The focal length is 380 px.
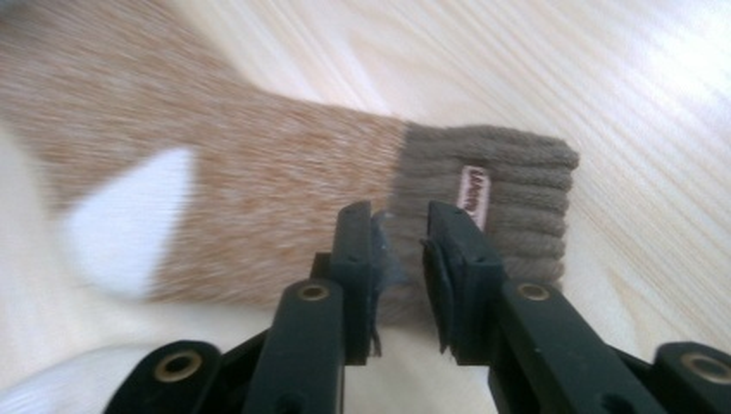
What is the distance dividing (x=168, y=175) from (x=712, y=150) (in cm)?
24.9

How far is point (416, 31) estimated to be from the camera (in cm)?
19.9

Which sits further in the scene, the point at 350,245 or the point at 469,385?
the point at 469,385

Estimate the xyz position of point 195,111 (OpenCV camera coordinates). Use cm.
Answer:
(-8.5, -4.8, 18.7)

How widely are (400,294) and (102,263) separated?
0.434 feet

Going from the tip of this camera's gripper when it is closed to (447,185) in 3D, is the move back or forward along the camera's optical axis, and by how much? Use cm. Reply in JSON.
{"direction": "forward", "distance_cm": 4.4}

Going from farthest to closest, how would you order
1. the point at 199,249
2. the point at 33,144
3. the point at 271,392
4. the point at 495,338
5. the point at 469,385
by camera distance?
1. the point at 33,144
2. the point at 199,249
3. the point at 469,385
4. the point at 495,338
5. the point at 271,392

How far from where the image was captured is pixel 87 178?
0.588 ft

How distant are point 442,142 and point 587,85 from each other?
0.08 m

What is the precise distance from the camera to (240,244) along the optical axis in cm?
16.1

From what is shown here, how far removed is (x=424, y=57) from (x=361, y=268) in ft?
0.49

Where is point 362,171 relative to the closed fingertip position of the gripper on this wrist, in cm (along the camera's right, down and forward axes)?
(-1.0, -2.2, 5.4)

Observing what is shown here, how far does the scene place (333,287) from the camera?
0.07 m

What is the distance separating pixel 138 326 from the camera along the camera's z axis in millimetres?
155

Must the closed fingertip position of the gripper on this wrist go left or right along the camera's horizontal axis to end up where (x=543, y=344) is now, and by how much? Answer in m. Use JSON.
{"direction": "right", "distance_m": 0.018}

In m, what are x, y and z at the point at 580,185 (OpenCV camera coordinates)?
(0.096, -0.009, 0.167)

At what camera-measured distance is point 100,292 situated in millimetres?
161

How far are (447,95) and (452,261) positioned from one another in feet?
0.40

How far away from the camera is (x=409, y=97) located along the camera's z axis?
0.609 ft

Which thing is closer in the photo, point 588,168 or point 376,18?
point 588,168

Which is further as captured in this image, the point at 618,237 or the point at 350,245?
the point at 618,237

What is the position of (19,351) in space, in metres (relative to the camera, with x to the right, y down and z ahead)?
(-0.143, 0.060, 0.155)

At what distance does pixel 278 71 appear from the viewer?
19.5 cm

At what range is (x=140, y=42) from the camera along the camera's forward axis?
0.21 metres

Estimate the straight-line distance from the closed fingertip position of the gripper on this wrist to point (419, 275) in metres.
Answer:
0.04

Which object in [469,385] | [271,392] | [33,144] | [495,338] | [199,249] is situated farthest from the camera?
[33,144]

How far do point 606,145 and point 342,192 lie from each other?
4.86 inches
